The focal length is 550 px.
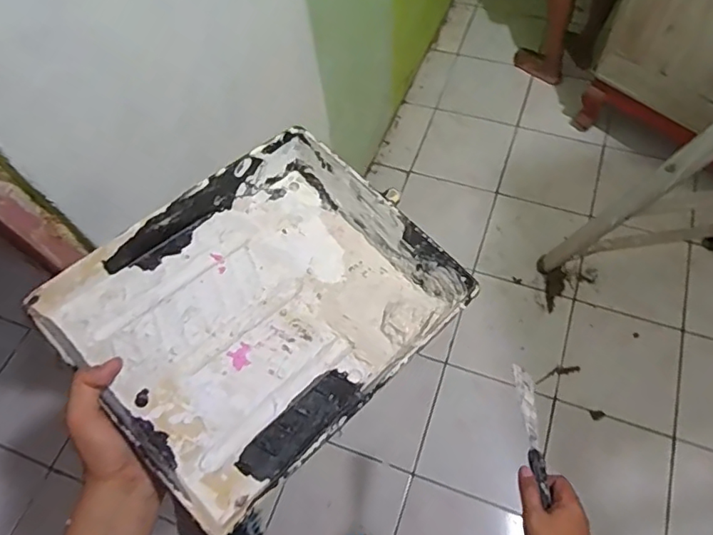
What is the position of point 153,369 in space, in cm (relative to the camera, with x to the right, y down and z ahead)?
(-19.0, 9.4, 53.6)

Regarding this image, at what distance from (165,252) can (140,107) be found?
256 millimetres

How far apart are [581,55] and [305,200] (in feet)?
5.991

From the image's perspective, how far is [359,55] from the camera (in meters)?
1.367

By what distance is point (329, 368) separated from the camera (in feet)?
1.842

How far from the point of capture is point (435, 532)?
138.9cm

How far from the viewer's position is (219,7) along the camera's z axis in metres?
0.796

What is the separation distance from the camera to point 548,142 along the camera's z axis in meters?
1.872

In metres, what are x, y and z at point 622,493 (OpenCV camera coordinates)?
(0.656, 0.555, 1.377)

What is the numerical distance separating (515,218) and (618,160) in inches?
15.62

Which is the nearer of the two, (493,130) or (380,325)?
(380,325)

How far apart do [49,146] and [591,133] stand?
5.850 ft

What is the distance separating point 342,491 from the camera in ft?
4.808

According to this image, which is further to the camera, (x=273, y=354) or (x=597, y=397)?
(x=597, y=397)

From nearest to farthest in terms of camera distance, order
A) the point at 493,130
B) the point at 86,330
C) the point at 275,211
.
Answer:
1. the point at 86,330
2. the point at 275,211
3. the point at 493,130

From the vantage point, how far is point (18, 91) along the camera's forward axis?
576 mm

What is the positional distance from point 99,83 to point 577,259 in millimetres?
1384

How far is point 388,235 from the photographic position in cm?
63.8

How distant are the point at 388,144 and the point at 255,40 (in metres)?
1.105

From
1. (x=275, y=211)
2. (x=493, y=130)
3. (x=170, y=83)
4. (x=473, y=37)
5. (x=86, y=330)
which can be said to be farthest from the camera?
(x=473, y=37)

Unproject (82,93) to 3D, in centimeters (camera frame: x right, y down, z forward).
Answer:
(-32.1, -20.5, 64.6)

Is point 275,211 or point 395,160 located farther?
point 395,160

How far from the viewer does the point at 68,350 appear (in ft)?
1.737
